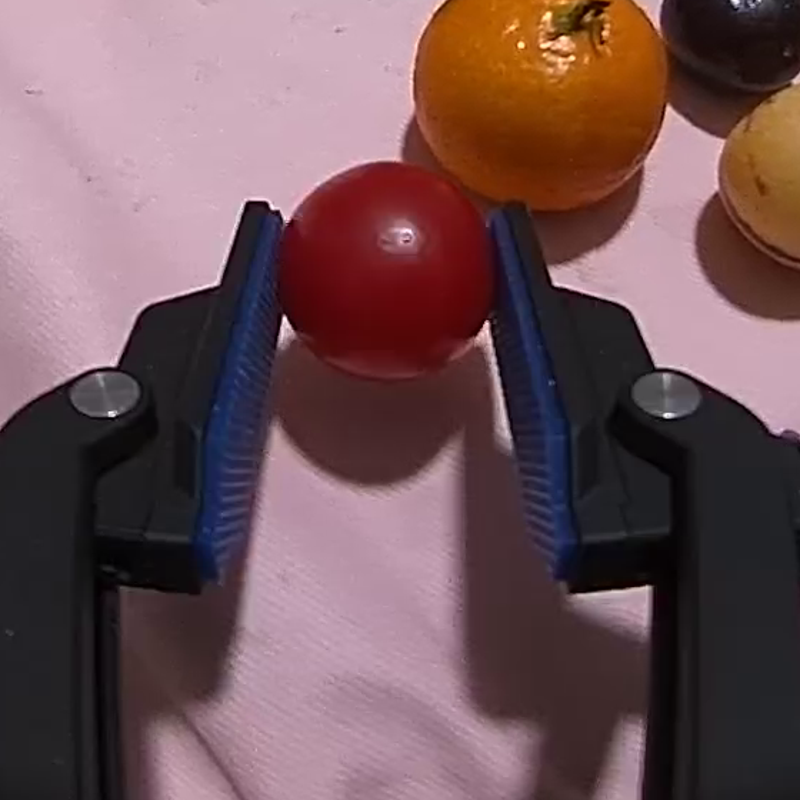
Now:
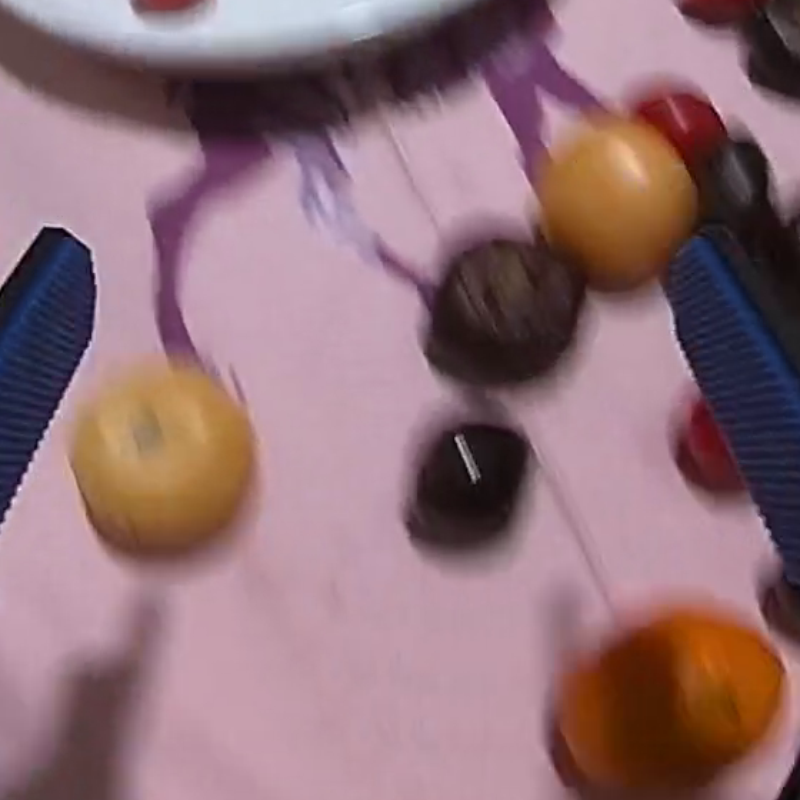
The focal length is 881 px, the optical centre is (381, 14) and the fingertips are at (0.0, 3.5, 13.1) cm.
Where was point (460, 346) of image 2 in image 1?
out of view
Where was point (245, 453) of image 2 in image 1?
out of view
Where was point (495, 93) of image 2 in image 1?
out of view
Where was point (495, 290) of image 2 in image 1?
out of view
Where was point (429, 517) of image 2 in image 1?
out of view
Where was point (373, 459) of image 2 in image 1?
out of view
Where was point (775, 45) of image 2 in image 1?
out of view
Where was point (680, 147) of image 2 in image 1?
out of view
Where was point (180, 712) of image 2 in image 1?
[29, 64]
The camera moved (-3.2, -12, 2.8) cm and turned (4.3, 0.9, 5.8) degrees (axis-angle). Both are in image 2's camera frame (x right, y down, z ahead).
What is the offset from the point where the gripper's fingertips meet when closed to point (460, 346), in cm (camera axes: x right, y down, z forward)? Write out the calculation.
Same point in image 1: out of view, so can't triangulate
Depth by eye ~ 20.5 cm
Right of the camera ~ 1.9 cm
Down from the camera ~ 8.1 cm
From the fingertips = (right, down, depth) - fingertips = (1.9, 8.1, 20.5) - (0.0, 3.5, 13.1) = (1.9, 4.6, 7.4) cm
Between the fingers? no
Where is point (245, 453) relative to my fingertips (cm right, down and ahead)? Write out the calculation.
Same point in image 1: out of view, so can't triangulate
Depth by eye ~ 18.0 cm
Right of the camera ~ -3.1 cm
Down from the camera ~ 9.9 cm
From the fingertips = (right, down, depth) - fingertips = (-3.1, 9.9, 18.0) - (0.0, 3.5, 13.1) = (-3.1, 6.4, 4.9) cm
Between the fingers? no
